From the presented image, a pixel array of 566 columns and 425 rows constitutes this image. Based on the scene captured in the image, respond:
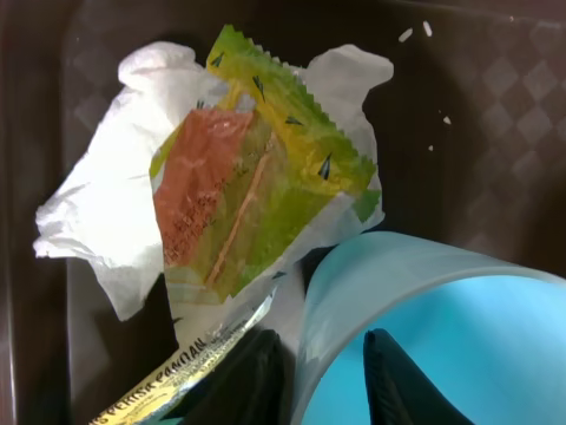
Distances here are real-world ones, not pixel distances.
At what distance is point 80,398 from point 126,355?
0.025m

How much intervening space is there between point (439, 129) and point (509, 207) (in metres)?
0.045

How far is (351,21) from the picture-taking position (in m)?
0.137

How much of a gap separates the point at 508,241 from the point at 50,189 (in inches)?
7.03

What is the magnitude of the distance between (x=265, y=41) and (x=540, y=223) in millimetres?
132

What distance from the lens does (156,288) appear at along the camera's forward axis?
0.497ft

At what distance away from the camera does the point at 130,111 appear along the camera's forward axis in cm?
12.3

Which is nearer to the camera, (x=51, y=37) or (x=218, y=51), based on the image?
(x=218, y=51)

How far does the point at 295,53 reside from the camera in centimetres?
13.9

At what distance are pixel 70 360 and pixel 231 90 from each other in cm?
12.6

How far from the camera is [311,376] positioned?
69 mm

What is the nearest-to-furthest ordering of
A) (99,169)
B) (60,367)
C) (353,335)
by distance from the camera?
(353,335)
(99,169)
(60,367)

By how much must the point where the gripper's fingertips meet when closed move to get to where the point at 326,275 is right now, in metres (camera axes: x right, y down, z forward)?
(0.006, -0.012, 0.040)

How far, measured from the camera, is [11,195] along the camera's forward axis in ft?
0.471

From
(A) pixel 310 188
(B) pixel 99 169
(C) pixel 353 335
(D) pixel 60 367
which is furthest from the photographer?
(D) pixel 60 367

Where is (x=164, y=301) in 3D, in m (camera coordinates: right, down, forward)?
(-0.045, 0.034, 0.153)

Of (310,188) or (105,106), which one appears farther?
(105,106)

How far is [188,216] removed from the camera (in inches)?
3.98

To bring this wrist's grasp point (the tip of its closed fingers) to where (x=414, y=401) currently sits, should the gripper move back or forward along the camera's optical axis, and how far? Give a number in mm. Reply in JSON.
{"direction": "back", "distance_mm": 36}

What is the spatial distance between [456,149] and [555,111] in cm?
4.4

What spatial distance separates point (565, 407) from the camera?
3.39 inches

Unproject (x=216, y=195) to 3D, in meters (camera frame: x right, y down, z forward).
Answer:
(-0.016, -0.004, 0.099)

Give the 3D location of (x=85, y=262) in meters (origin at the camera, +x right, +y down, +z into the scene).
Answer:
(-0.073, 0.019, 0.150)

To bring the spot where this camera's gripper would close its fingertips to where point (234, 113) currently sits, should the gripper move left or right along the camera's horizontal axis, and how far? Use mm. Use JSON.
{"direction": "left", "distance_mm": 21}

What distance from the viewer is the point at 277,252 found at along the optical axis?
0.095 metres

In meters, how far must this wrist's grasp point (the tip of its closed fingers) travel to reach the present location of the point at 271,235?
0.031

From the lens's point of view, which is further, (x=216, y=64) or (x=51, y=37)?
(x=51, y=37)
